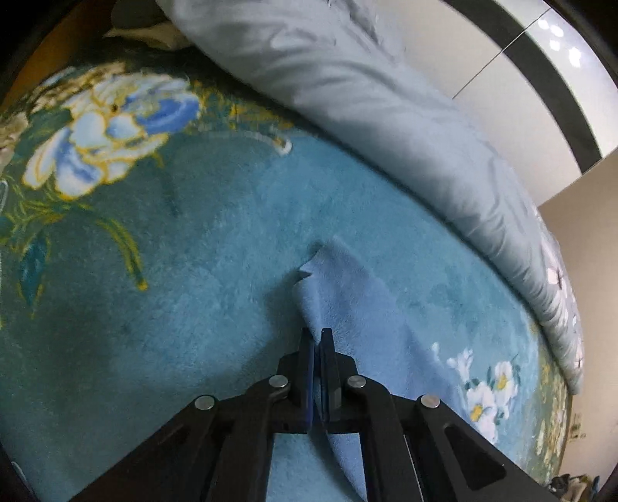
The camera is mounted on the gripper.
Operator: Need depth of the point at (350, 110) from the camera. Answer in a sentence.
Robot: I'd estimate 189 millimeters.
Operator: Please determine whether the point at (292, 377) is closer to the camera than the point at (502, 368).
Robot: yes
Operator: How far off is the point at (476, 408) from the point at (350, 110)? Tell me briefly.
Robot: Estimated: 336 millimeters.
